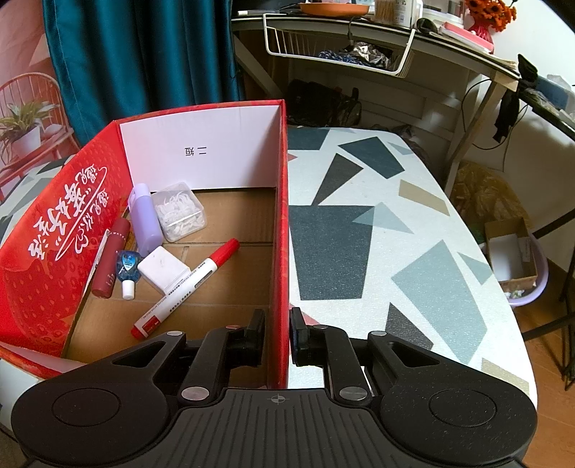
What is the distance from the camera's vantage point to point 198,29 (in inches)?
17.11

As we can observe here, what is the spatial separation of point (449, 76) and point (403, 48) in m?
0.492

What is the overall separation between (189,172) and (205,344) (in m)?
0.292

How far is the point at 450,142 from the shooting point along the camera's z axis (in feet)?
2.830

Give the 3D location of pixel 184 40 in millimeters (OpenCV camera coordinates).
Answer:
(-193, -441, 405)

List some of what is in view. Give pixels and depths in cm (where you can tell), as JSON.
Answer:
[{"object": "white block", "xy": [163, 268], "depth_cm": 24.2}, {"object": "cardboard box", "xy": [514, 259]}, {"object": "small blue bottle", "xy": [127, 268], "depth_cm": 25.2}, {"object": "lilac bottle", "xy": [144, 219], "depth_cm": 27.5}, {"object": "red-capped marker", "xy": [186, 288], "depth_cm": 23.9}, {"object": "wire basket", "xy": [337, 50]}]

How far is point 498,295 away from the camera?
242 millimetres

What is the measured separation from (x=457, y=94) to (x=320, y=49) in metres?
0.627

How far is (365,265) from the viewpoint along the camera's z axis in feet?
0.913

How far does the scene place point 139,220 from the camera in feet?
0.901

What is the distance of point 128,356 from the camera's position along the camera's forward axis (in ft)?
0.229

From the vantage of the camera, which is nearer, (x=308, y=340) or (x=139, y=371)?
(x=139, y=371)

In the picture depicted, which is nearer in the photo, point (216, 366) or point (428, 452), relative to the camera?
point (428, 452)

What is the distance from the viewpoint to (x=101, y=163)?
25.5 centimetres

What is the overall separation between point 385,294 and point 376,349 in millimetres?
192

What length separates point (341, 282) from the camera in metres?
0.265

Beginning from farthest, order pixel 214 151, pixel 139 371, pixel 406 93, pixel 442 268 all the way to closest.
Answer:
pixel 406 93, pixel 214 151, pixel 442 268, pixel 139 371

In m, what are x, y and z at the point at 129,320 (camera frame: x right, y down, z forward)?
(-0.142, 0.066, 0.225)
